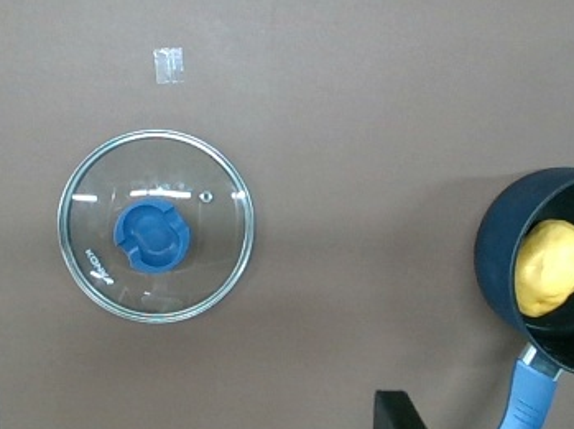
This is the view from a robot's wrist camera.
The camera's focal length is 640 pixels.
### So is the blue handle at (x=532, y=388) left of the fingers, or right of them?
Right, no doubt.

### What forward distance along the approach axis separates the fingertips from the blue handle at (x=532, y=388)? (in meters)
Something like 0.329 meters.

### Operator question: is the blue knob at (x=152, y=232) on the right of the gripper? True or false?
False

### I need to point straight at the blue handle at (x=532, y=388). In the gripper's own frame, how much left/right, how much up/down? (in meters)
You'd move 0.251 meters right and 0.148 meters down.

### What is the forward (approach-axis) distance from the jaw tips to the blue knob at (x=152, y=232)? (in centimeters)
35.0 centimeters more.

